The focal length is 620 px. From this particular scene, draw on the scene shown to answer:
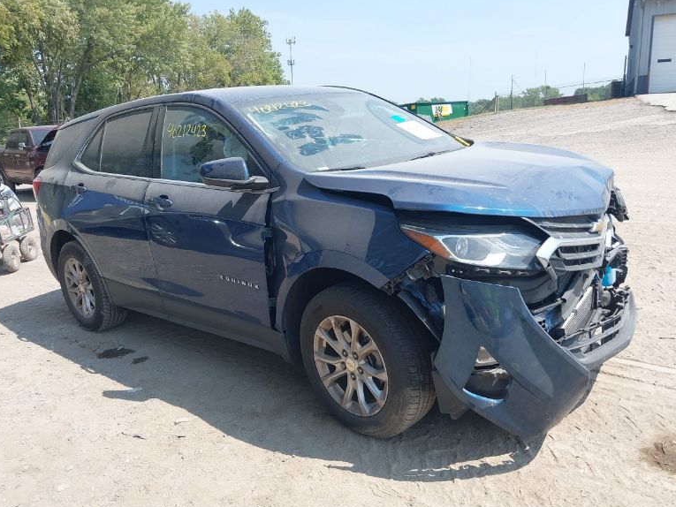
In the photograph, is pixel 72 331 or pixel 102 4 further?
pixel 102 4

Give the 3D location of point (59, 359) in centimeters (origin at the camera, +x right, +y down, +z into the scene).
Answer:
(-225, 85, 503)

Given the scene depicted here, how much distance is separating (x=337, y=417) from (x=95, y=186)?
9.56 feet

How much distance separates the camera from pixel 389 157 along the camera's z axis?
3948mm

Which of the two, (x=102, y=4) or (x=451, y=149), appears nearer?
(x=451, y=149)

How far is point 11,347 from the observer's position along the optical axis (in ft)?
17.7

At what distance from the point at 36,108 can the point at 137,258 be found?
122 feet

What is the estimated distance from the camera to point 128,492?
315 cm

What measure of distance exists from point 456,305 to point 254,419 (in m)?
1.64

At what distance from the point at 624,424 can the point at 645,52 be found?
30.7m

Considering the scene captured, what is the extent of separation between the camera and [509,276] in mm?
2803

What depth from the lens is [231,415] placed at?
3.86m

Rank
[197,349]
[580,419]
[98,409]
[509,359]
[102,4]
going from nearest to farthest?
1. [509,359]
2. [580,419]
3. [98,409]
4. [197,349]
5. [102,4]

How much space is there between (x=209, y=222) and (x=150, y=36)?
128 ft

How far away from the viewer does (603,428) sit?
3310 mm

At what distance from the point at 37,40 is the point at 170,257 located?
32.7 metres

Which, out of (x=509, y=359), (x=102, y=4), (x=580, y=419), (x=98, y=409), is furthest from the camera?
(x=102, y=4)

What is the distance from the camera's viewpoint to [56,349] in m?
5.26

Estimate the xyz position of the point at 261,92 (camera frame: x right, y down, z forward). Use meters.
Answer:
(-0.53, -1.12, 4.33)

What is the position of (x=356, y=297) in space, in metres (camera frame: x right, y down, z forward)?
(0.09, 0.22, 3.15)

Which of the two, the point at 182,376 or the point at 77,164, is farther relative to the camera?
the point at 77,164

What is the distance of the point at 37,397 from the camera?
171 inches

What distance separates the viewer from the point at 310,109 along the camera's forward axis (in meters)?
4.21
